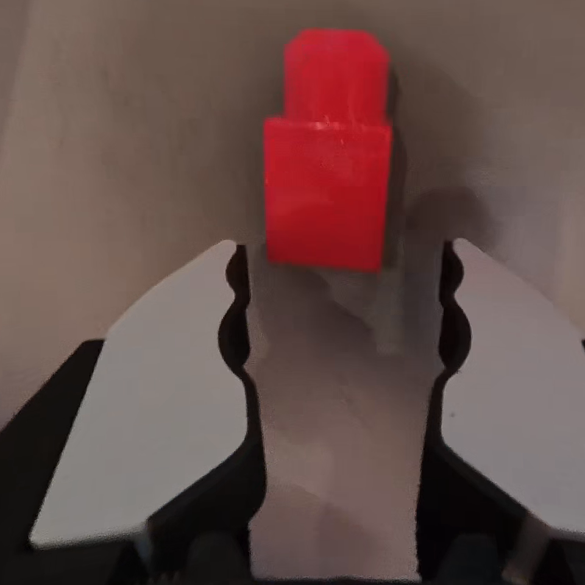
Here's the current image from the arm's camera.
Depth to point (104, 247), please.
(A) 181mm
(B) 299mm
A
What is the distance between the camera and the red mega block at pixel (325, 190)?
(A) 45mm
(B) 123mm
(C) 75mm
B
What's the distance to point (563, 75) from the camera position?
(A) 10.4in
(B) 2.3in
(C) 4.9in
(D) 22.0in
C
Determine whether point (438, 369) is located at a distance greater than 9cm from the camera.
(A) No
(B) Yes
B
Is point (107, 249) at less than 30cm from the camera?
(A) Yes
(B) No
A
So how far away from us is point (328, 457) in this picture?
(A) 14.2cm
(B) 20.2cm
B
